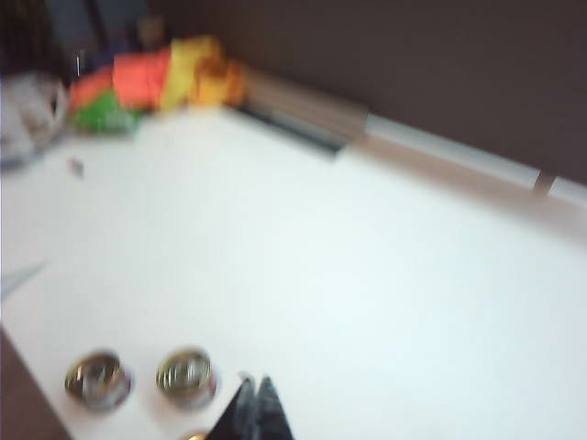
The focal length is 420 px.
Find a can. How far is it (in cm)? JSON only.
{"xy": [98, 382], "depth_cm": 41.7}
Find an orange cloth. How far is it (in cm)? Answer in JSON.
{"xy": [139, 73], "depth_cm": 93.9}
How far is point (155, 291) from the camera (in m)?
0.551
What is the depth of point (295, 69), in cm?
89.1
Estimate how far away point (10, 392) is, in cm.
45.2
